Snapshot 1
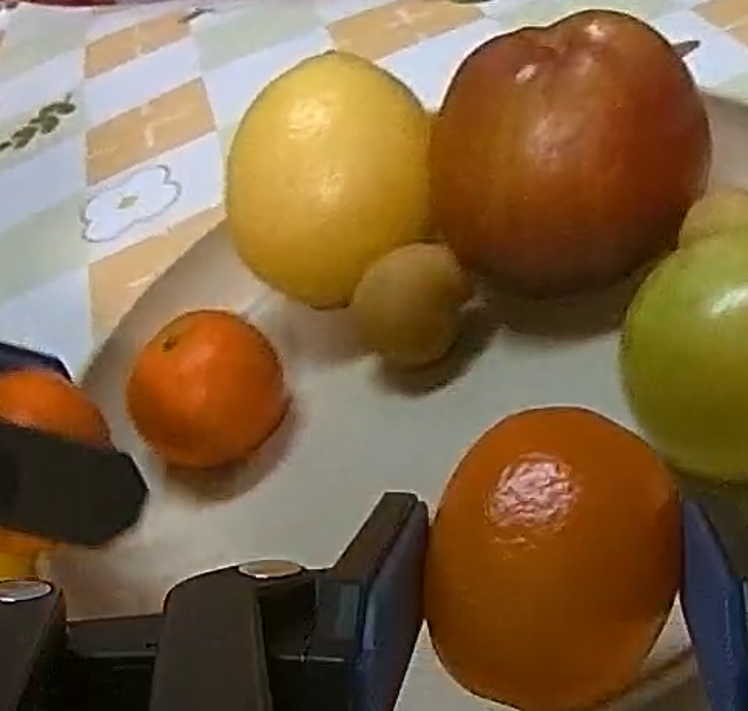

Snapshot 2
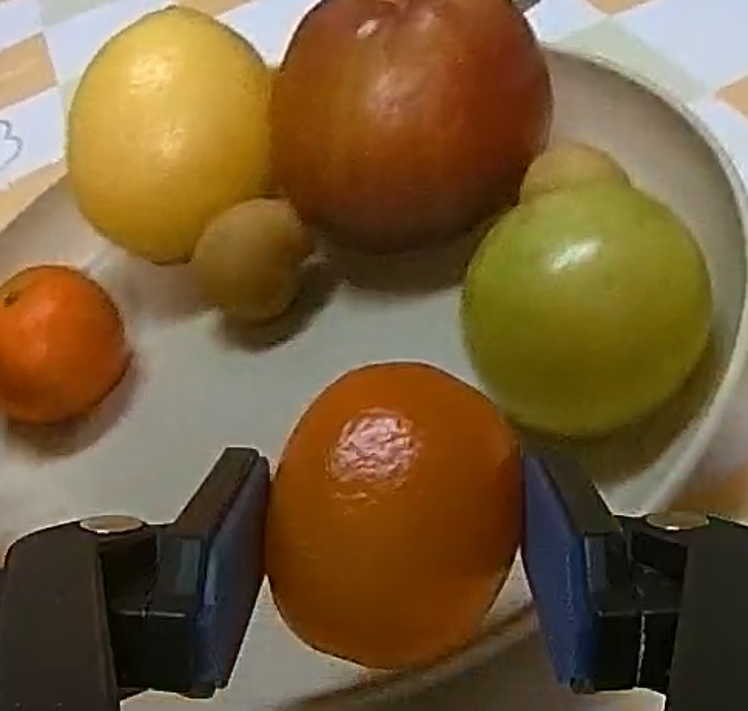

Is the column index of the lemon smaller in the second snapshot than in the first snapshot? yes
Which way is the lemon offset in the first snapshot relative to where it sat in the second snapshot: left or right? right
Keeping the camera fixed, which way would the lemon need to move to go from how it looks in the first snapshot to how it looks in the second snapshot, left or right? left
